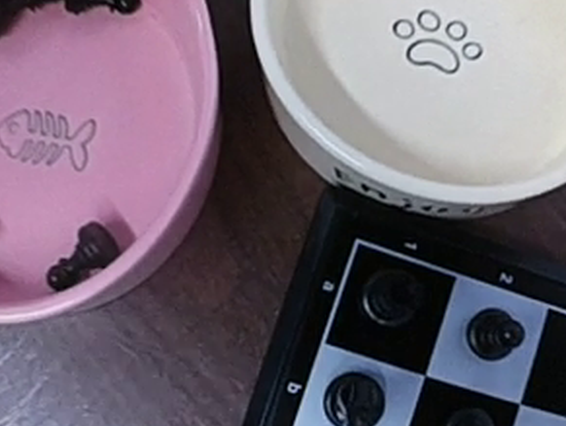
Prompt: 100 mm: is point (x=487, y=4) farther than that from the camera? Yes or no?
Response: yes

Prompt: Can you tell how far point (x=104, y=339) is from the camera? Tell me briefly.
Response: Looking through the camera, point (x=104, y=339) is about 210 mm away.

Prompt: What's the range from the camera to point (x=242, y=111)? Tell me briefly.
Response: From the lens, point (x=242, y=111) is about 223 mm away.

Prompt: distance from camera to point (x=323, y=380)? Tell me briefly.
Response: Relative to the camera, point (x=323, y=380) sits at a depth of 190 mm.

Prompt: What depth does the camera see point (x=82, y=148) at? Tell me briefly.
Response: Point (x=82, y=148) sits 212 mm from the camera.

